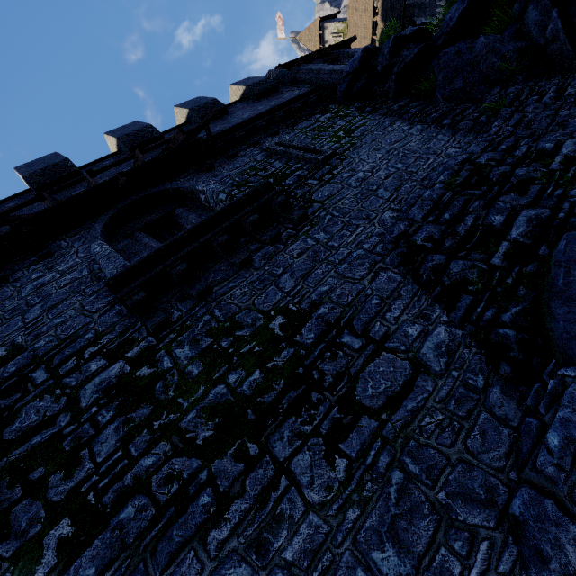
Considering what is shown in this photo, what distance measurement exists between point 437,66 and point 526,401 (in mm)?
12084

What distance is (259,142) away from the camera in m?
10.0

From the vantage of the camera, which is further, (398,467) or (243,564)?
(398,467)

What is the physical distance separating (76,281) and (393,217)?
6917mm

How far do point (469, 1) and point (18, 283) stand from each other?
17.4 meters

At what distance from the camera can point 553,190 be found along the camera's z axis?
5188 millimetres

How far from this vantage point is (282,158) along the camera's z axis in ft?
29.5

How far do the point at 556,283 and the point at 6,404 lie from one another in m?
7.93

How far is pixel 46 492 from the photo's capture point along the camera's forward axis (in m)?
3.43

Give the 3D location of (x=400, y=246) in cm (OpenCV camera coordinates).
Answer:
(213, -79, 547)

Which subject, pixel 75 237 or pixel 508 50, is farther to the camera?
pixel 508 50

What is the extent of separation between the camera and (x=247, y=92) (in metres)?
12.5

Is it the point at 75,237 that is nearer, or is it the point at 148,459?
the point at 148,459

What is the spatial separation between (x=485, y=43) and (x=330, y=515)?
13.8 metres

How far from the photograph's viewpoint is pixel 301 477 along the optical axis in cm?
319

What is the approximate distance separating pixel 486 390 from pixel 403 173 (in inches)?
224

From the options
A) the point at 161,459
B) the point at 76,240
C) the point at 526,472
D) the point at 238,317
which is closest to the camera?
the point at 526,472

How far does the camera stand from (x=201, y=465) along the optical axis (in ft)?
11.2

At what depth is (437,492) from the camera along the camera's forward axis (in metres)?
2.94

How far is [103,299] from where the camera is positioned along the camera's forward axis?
565 centimetres

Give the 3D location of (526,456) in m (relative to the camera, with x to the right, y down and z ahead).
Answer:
(2.46, 1.75, 2.98)

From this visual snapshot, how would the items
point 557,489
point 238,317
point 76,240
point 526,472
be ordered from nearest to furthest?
point 557,489 < point 526,472 < point 238,317 < point 76,240

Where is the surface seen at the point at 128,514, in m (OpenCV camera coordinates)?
(-1.76, 2.49, 3.17)
